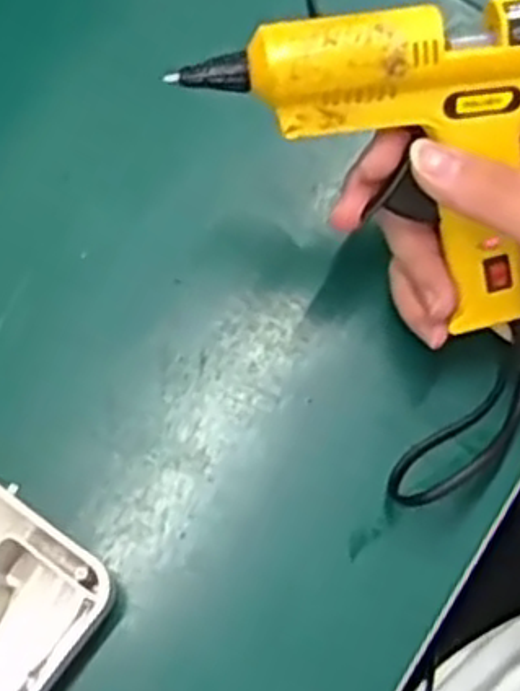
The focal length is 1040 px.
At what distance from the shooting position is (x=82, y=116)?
501 mm

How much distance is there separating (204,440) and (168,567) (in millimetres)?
58

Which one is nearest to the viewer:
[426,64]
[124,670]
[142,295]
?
[426,64]

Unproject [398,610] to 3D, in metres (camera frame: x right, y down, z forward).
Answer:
(0.059, 0.113, 0.435)

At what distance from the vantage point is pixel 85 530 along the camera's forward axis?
1.441 ft

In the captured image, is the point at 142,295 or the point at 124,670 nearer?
the point at 124,670

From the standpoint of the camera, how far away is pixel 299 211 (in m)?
0.497

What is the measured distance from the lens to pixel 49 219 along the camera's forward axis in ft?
1.607

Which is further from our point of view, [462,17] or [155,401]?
[462,17]

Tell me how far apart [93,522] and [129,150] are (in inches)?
7.02

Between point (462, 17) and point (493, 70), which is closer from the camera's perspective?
point (493, 70)

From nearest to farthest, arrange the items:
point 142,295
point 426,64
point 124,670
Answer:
point 426,64, point 124,670, point 142,295

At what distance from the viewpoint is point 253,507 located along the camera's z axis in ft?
1.467

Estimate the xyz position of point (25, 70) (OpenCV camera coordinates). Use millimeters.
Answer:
(-113, -131, 506)

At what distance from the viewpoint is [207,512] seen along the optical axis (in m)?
0.445

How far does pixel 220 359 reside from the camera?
46.7 cm

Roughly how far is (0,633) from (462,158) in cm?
26.3

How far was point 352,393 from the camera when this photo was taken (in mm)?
468

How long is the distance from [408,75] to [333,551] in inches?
7.72

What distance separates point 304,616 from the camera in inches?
17.09

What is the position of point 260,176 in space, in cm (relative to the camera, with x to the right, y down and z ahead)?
(0.0, -7.9, 49.8)

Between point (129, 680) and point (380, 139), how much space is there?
241mm

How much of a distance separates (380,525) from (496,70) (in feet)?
0.624
